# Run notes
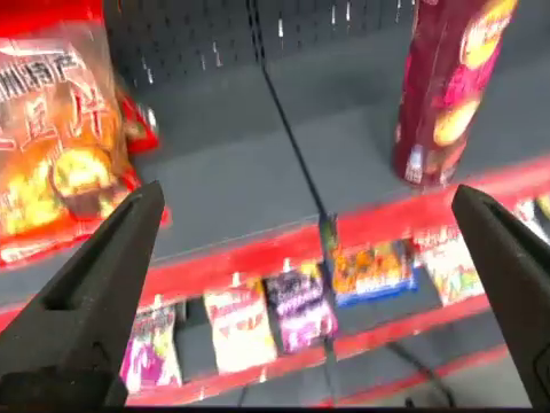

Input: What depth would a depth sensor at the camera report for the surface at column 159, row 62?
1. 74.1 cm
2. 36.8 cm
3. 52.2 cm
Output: 3.
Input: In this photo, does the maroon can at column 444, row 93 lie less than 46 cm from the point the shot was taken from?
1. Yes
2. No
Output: 1.
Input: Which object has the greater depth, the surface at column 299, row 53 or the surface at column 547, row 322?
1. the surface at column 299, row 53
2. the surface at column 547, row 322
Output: 1.
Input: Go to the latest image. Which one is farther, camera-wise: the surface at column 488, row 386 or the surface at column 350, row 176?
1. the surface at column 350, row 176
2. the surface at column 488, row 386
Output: 2.
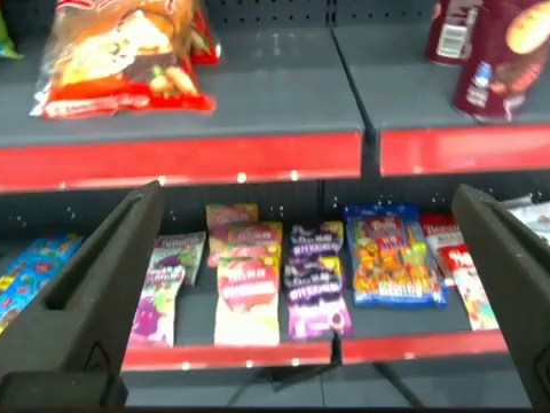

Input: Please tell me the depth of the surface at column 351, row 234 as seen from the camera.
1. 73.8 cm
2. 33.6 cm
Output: 1.
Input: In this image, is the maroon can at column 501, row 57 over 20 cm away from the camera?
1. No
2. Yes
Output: 2.
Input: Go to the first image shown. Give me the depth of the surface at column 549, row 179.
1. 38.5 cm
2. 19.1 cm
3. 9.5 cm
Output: 1.
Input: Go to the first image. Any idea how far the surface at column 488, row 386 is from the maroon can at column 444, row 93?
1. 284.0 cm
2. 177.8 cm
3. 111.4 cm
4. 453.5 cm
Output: 3.
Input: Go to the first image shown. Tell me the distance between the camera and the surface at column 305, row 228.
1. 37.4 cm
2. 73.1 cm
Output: 1.
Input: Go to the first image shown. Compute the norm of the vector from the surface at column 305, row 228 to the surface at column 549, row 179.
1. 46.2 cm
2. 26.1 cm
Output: 2.
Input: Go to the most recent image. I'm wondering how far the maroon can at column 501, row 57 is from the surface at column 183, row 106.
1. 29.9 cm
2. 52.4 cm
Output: 1.
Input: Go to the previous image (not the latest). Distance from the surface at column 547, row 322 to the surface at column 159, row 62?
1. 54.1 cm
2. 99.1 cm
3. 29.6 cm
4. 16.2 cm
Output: 1.
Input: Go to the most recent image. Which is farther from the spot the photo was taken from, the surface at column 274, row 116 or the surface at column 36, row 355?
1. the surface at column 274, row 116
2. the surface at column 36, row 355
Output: 1.
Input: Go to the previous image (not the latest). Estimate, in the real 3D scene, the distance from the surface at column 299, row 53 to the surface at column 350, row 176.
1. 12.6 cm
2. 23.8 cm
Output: 2.
